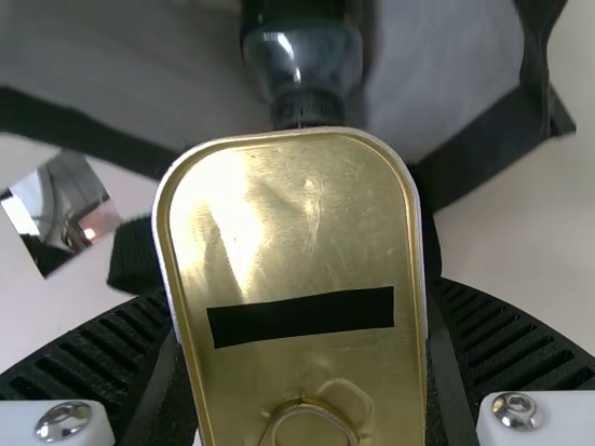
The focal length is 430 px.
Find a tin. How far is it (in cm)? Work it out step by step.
Pixel: (286, 231)
Edges: (176, 334), (425, 319)
Size in the image = √((425 - 176)² + (334 - 319)²) = 249 px
Physical size ≈ 5.5 cm
Distance = focal length · physical size / size in the image = 430 · 5.5 / 249 = 9.5 cm
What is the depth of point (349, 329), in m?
0.094
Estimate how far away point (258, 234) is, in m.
0.091
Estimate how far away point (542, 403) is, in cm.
6.4
